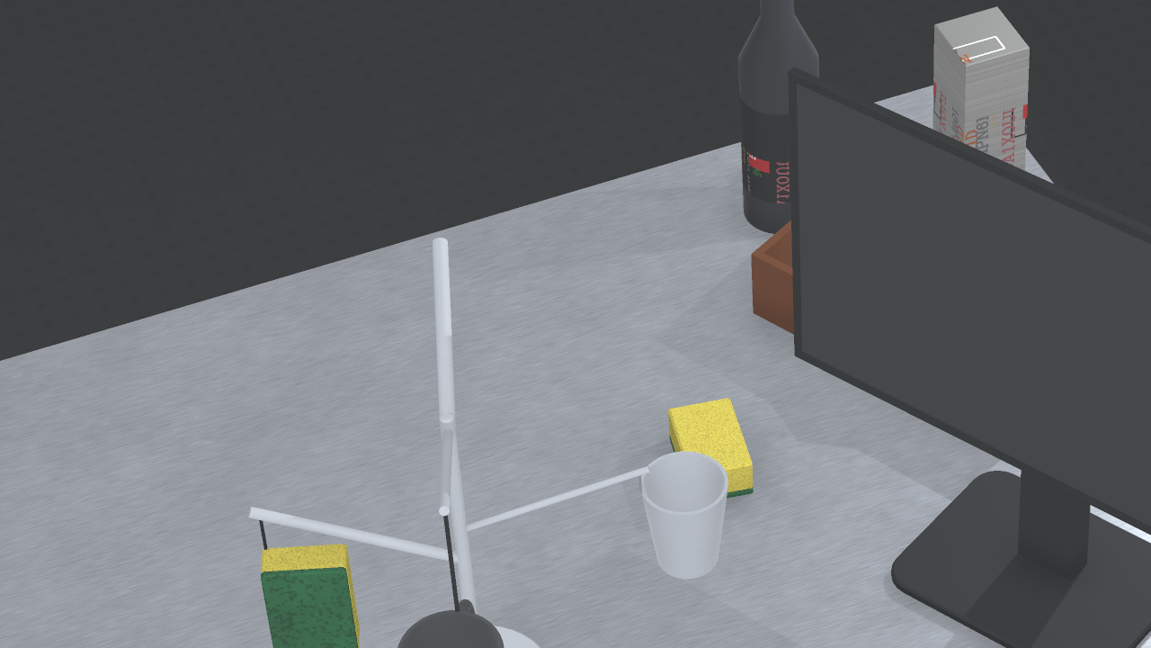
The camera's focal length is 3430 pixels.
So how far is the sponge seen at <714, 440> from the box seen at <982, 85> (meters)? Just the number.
0.45
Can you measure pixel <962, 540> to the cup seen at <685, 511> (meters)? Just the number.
0.30
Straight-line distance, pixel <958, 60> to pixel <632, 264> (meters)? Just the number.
0.37
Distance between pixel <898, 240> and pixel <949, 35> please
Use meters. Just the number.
0.47
